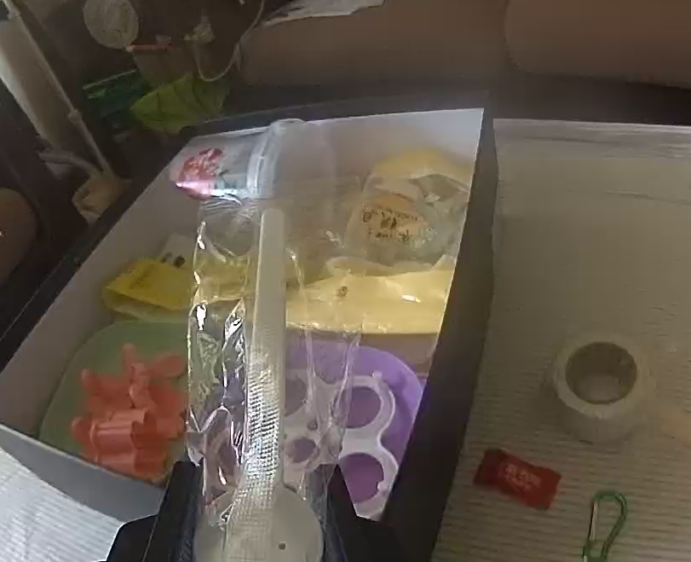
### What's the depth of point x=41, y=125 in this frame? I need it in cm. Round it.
Roughly 139 centimeters.

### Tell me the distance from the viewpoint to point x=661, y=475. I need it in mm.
245 millimeters.

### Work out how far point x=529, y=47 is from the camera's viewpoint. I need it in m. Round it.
Estimated at 0.88 meters.

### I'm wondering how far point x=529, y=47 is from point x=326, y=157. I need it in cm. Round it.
Around 67 centimeters, point to point.

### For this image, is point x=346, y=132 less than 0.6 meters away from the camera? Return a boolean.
True

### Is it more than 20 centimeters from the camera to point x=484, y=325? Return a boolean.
True

